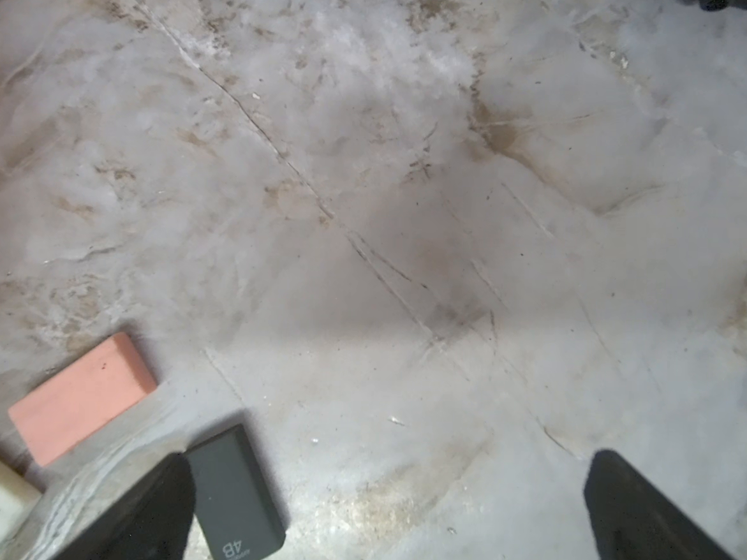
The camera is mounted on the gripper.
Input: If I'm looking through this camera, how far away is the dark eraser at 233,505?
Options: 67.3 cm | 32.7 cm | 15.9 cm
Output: 15.9 cm
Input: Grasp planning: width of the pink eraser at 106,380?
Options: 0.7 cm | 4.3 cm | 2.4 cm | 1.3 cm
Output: 2.4 cm
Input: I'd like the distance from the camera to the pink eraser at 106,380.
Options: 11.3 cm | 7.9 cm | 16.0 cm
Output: 16.0 cm
